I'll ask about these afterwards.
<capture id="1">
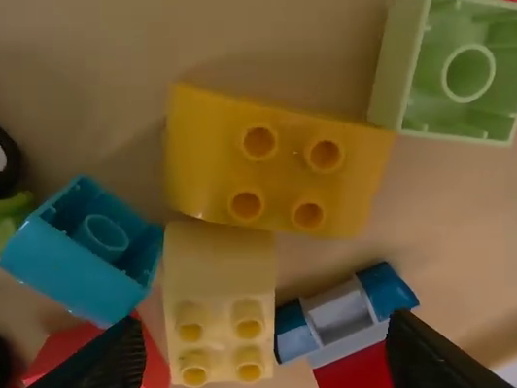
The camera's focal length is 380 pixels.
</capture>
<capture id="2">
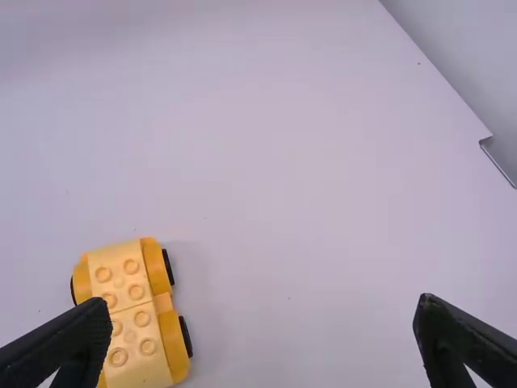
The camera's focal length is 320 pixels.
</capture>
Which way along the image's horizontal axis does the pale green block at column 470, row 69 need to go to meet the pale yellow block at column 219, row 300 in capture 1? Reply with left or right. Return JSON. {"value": "left"}
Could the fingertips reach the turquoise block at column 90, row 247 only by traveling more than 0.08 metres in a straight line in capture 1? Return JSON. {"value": false}
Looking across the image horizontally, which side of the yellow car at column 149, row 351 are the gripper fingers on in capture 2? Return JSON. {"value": "right"}
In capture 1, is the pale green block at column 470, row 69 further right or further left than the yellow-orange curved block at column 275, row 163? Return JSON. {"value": "right"}
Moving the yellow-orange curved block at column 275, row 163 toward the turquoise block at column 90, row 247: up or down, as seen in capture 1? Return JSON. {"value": "down"}
